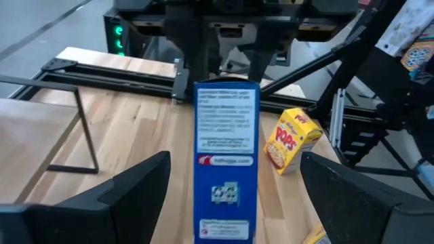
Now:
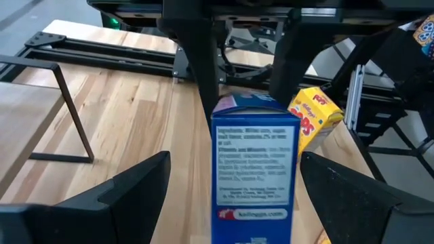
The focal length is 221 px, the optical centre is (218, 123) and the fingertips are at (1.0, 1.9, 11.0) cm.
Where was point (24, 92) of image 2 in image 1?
[46, 110]
